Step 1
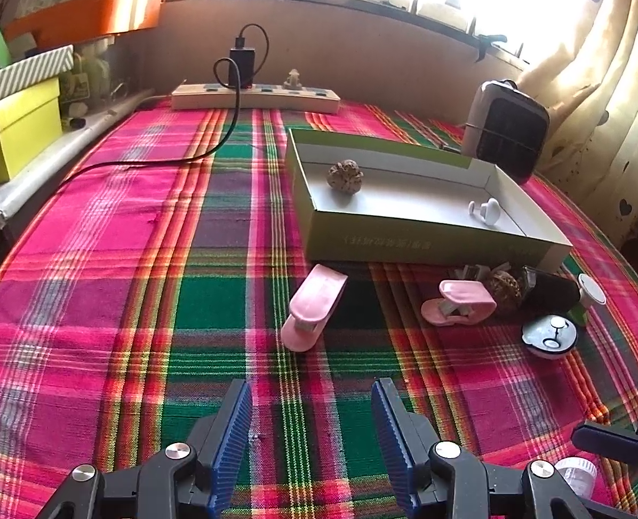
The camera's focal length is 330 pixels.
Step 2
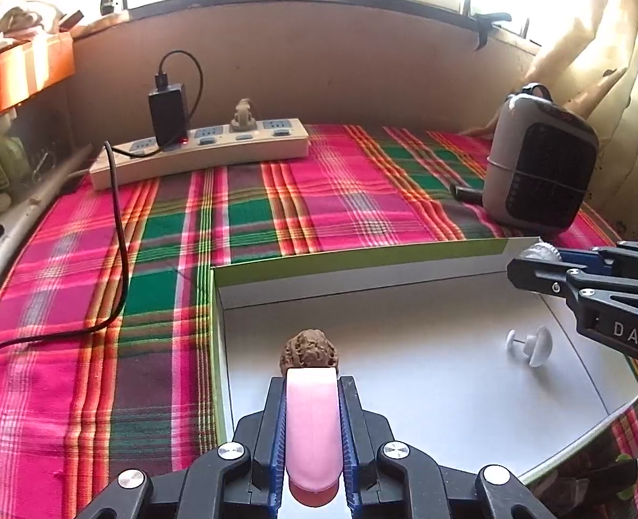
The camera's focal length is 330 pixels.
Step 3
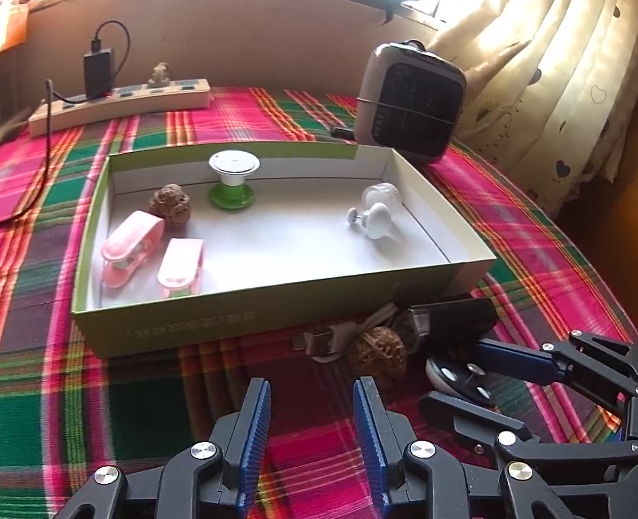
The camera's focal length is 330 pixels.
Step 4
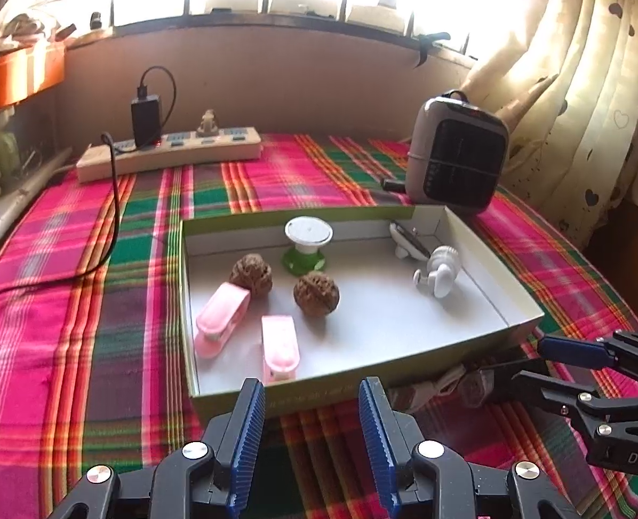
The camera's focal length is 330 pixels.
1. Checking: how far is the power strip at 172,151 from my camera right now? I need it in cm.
The power strip at 172,151 has a depth from the camera of 37.7cm.
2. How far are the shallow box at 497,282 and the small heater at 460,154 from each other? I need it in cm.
The real-world distance between the shallow box at 497,282 and the small heater at 460,154 is approximately 16.0cm.
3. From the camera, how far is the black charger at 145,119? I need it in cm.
The camera sees the black charger at 145,119 at a depth of 35.5cm.
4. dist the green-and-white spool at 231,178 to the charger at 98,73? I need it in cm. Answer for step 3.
A string stretched from the green-and-white spool at 231,178 to the charger at 98,73 would measure 30.1cm.
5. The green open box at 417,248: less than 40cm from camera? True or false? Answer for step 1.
True
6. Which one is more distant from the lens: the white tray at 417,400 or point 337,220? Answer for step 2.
Checking the white tray at 417,400 against point 337,220, the farther from the camera turns out to be point 337,220.
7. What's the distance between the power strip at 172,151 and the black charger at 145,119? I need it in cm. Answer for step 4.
The Euclidean distance from the power strip at 172,151 to the black charger at 145,119 measures 6.0cm.
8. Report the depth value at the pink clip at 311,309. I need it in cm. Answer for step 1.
The distance from the camera to the pink clip at 311,309 is 14.2cm.
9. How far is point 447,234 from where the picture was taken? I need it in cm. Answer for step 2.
Along the camera's viewing axis, point 447,234 is 26.9cm out.
